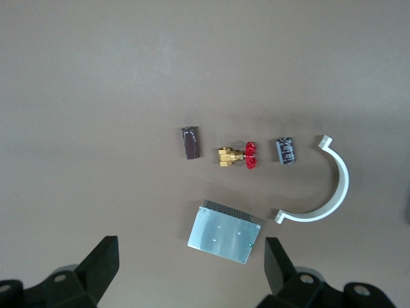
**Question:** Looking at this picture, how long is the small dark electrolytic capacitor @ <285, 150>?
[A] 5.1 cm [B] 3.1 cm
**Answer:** A

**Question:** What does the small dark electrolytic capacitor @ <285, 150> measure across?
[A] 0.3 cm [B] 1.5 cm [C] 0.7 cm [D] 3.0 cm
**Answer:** D

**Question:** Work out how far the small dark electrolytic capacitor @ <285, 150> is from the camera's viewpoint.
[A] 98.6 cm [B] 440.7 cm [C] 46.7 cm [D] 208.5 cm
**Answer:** C

